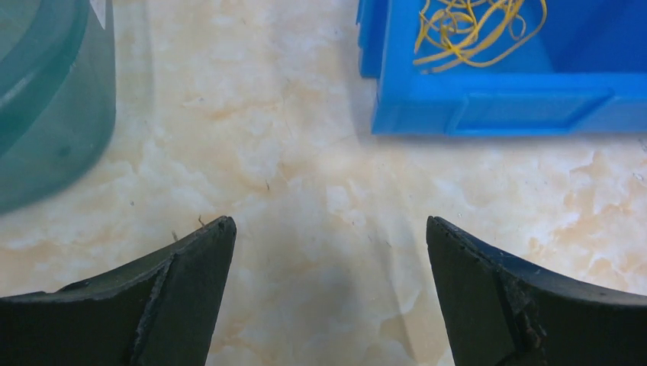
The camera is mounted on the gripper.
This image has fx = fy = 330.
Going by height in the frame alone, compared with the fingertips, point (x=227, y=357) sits lower.
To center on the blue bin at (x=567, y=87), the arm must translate right.
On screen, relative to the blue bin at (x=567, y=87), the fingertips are lower.
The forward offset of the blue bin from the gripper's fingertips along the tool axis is 53mm.
